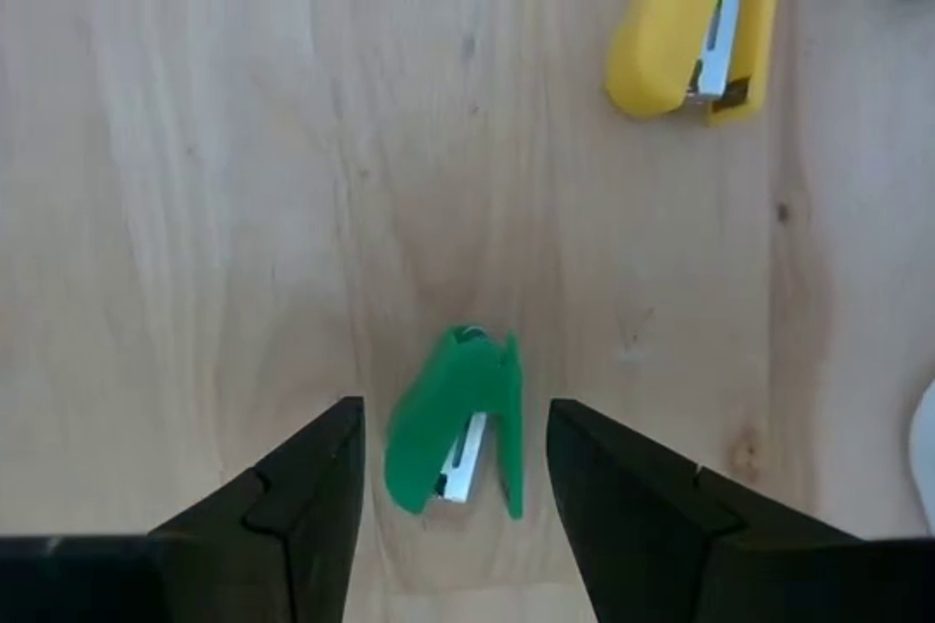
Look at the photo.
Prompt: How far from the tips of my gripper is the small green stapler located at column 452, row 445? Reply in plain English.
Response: The small green stapler located at column 452, row 445 is located 0.012 metres from the end effector's fingertips.

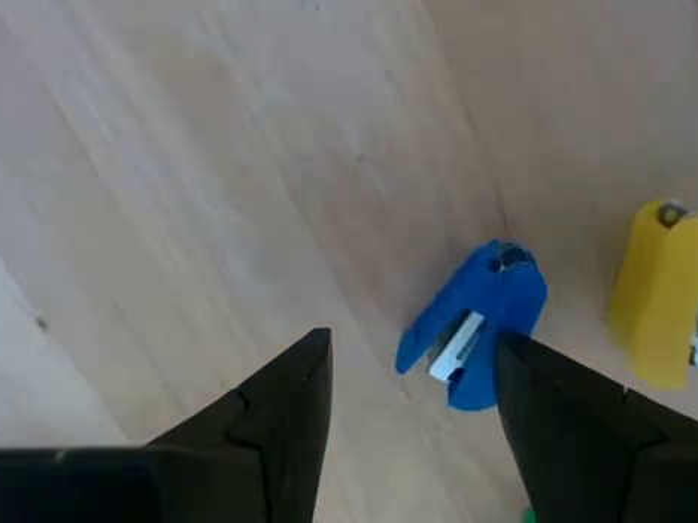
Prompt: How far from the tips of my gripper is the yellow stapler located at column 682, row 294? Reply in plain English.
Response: The yellow stapler located at column 682, row 294 is located 0.057 metres from the end effector's fingertips.

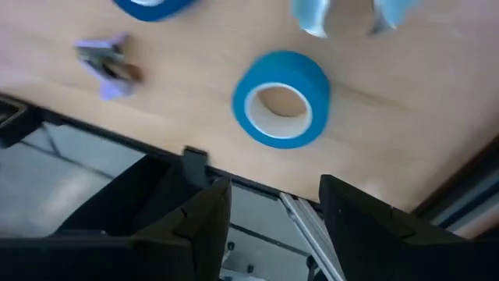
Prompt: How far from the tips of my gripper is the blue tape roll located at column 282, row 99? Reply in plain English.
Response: The blue tape roll located at column 282, row 99 is located 0.096 metres from the end effector's fingertips.

